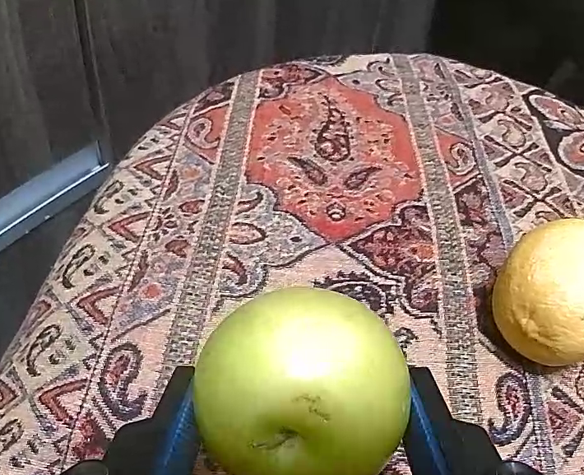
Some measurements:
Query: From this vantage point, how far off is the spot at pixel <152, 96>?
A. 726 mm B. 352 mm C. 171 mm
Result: B
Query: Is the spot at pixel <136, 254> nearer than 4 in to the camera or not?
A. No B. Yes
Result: A
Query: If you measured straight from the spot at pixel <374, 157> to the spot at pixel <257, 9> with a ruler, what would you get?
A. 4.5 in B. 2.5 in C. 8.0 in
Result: C
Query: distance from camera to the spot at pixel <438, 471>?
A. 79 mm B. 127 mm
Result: A
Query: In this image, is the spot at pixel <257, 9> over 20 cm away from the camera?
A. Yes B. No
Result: A
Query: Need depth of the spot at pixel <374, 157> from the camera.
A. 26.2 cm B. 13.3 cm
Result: A
